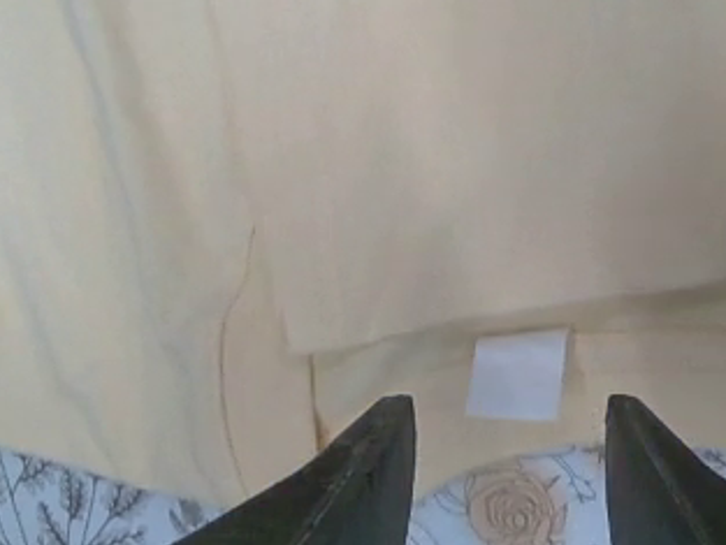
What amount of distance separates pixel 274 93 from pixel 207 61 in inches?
0.87

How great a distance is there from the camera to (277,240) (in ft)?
0.891

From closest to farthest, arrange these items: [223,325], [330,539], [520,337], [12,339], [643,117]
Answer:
[330,539], [643,117], [520,337], [223,325], [12,339]

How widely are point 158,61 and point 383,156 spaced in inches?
2.82

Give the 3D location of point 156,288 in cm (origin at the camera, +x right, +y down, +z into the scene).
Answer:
(-6.1, 0.5, 28.8)

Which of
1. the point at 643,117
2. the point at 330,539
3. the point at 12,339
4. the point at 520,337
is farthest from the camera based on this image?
the point at 12,339

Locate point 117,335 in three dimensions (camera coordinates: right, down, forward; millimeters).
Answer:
(-74, 19, 295)

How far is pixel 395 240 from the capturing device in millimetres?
260

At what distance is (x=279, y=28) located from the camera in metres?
0.261

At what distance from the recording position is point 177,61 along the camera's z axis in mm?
273

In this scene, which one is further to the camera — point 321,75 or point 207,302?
point 207,302

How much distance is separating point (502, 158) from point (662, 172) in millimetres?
43

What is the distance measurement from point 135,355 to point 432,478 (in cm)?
9.9

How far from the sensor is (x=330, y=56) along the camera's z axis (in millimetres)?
258

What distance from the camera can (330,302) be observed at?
269mm

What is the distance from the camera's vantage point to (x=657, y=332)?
0.239 metres

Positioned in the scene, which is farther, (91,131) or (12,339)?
(12,339)

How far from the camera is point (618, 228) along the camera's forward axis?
23.9 centimetres

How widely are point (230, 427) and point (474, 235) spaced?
9.8 centimetres

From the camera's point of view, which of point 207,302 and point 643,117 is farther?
point 207,302

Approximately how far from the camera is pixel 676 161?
0.231 m

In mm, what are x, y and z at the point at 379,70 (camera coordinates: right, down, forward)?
(5, -55, 254)

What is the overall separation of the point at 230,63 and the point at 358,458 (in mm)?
179
